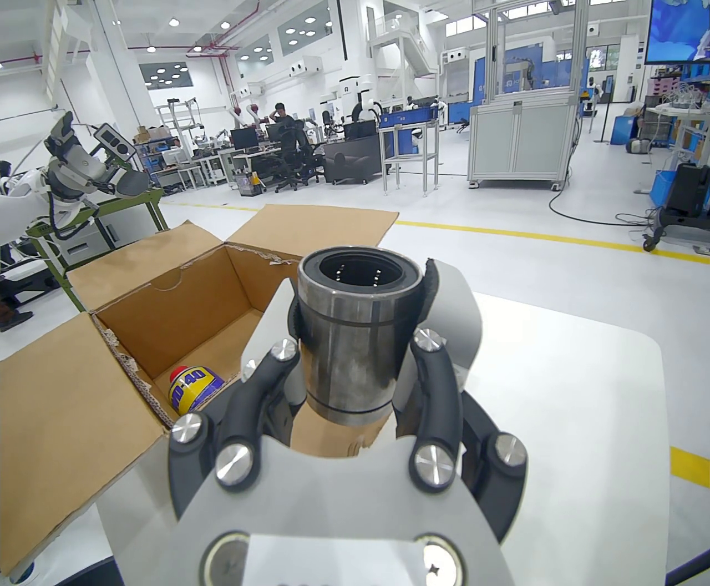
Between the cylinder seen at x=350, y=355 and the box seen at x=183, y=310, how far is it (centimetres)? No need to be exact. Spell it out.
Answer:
Forty-five centimetres.
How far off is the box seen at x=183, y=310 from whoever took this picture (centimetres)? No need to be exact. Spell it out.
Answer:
Forty-five centimetres.
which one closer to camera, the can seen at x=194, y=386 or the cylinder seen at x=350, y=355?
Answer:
The cylinder.
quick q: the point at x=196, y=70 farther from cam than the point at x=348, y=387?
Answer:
Yes.
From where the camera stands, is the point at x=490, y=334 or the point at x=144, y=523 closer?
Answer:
The point at x=144, y=523.
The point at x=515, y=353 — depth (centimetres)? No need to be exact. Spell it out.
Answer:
Thirty-six centimetres.
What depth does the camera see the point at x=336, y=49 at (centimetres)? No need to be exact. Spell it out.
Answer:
Five hundred nine centimetres.
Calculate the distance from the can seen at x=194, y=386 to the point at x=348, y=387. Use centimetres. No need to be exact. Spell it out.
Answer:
Thirty-one centimetres.
